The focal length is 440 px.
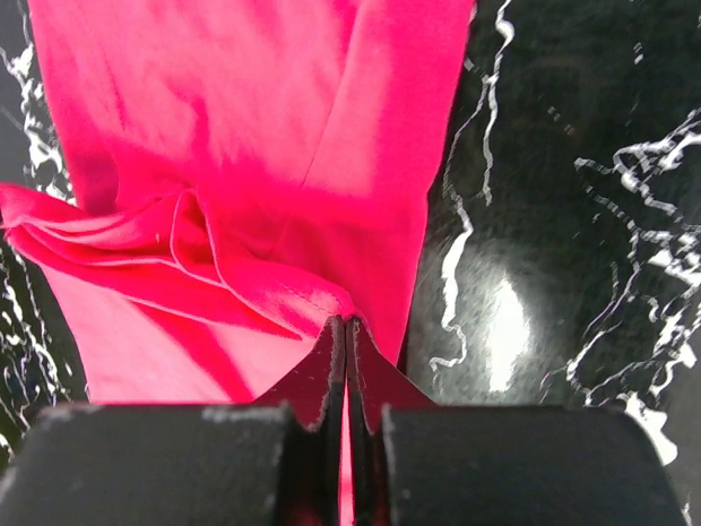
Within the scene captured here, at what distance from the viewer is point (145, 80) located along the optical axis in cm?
22.2

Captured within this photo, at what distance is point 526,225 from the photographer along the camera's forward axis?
0.18 meters

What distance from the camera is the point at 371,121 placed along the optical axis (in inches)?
7.07

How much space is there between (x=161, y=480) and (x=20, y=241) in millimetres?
240

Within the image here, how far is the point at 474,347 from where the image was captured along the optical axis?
212mm

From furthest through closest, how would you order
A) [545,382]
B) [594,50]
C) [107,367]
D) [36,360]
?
[36,360] > [107,367] > [545,382] > [594,50]

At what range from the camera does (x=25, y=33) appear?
9.85 inches

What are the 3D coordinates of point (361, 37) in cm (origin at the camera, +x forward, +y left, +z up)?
(17.0, -0.4, 8.7)

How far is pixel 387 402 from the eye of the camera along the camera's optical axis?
0.258 feet

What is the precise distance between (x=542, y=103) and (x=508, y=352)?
10.9cm

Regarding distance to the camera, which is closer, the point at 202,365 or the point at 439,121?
the point at 439,121

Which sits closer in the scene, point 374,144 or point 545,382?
point 374,144

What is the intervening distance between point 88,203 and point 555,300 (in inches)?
10.12

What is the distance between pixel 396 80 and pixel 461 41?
0.094 ft

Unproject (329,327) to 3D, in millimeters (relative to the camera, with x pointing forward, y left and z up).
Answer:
(130, 6, -19)

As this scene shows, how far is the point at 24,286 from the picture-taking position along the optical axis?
335mm

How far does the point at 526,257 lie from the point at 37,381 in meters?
0.41

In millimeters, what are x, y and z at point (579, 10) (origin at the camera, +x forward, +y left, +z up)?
(154, -80, 88)

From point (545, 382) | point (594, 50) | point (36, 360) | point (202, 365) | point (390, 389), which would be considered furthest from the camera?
point (36, 360)

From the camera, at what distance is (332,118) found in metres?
0.18

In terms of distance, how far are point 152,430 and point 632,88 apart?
7.22 inches

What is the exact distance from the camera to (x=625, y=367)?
0.19 meters

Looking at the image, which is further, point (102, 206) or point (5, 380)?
point (5, 380)
